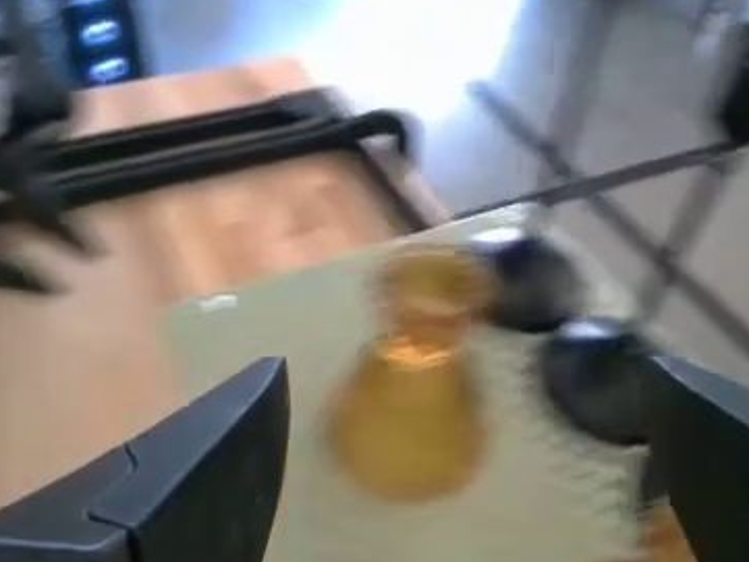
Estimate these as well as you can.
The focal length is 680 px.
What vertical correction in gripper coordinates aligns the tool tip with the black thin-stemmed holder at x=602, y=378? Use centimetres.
down: 8.6 cm

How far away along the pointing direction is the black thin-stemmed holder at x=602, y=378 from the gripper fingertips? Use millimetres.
163 mm

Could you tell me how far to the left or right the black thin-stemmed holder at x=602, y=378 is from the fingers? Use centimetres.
right: 7.2 cm

